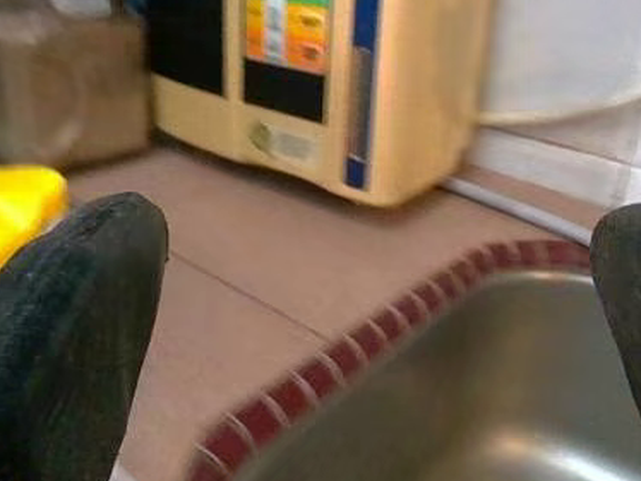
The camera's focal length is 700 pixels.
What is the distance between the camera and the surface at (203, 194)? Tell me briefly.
Maybe 48.0 cm.

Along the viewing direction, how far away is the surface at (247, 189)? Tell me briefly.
48.9 cm or so.

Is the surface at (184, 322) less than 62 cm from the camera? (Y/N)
Y

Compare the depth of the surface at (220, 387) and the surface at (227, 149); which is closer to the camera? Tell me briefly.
The surface at (220, 387) is nearer the lens.

